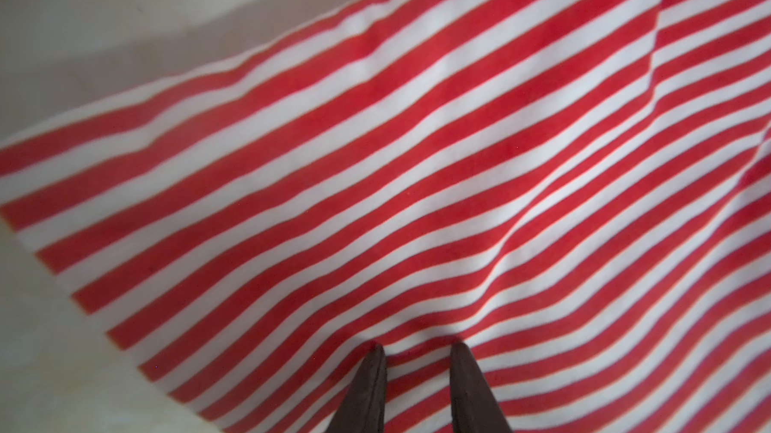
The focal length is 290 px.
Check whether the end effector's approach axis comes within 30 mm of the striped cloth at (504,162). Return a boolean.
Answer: false
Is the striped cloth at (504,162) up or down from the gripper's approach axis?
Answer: up
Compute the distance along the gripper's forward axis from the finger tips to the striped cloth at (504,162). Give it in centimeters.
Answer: 1.5 cm
